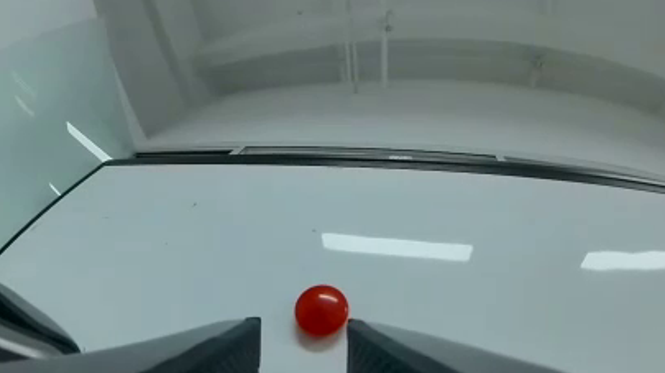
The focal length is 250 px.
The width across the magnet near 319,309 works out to 2.9 centimeters.
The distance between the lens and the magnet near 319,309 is 12.1 centimeters.
